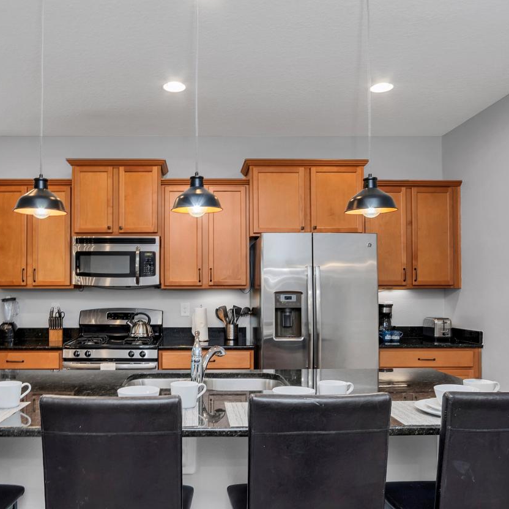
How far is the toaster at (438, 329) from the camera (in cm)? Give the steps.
Endpoints: (422, 328), (451, 328)
Real size ≈ 25.8 cm
Size in the image = 451 - 422 = 29 px
Focal length ≈ 520 px
Depth = focal length · real size / size in the image = 520 · 25.8 / 29 = 462.6 cm
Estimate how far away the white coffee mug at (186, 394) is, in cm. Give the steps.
Endpoints: (170, 391), (205, 391)
Real size ≈ 12.4 cm
Size in the image = 205 - 170 = 35 px
Depth = focal length · real size / size in the image = 520 · 12.4 / 35 = 184.2 cm
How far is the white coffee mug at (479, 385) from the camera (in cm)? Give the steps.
Endpoints: (462, 383), (500, 387)
Real size ≈ 13.3 cm
Size in the image = √((500 - 462)² + (387 - 383)²) = 38 px
Depth = focal length · real size / size in the image = 520 · 13.3 / 38 = 182.0 cm
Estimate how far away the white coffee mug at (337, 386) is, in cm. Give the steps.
Endpoints: (316, 387), (353, 387)
Real size ≈ 12.8 cm
Size in the image = 353 - 316 = 37 px
Depth = focal length · real size / size in the image = 520 · 12.8 / 37 = 179.9 cm
